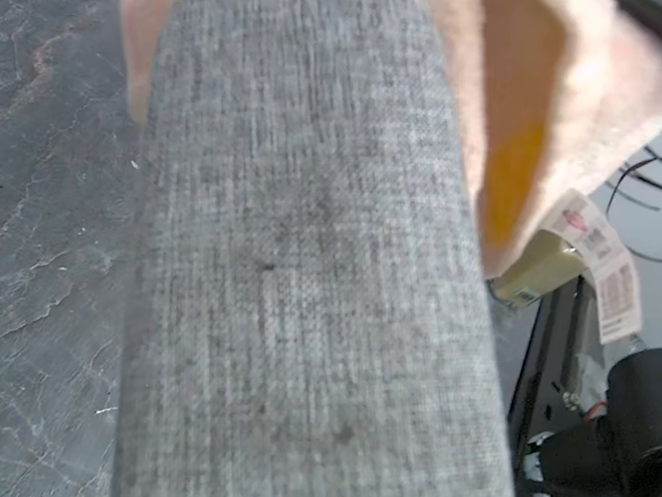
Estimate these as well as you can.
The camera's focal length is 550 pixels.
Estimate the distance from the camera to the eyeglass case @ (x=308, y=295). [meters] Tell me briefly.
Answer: About 0.085 metres.
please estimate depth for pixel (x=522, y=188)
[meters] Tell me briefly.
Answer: 0.154 metres.
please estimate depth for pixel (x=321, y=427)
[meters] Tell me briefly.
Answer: Roughly 0.079 metres from the viewpoint.
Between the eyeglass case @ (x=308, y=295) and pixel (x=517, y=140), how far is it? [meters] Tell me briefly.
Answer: 0.090 metres or so.
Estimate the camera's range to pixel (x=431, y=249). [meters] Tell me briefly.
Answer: The camera is 0.091 metres from pixel (x=431, y=249).
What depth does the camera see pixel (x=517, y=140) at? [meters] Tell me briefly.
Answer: The depth is 0.149 metres.
